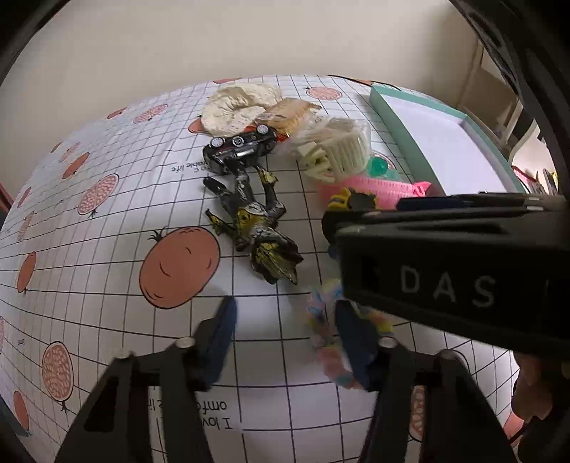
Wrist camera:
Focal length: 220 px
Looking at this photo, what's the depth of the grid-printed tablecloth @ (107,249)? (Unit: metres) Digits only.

0.15

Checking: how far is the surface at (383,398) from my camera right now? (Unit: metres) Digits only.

0.05

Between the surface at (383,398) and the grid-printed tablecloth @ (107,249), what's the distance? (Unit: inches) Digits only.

9

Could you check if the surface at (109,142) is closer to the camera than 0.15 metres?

no

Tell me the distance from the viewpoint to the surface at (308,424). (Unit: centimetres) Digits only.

9

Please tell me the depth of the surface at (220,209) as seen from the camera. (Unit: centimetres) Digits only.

17

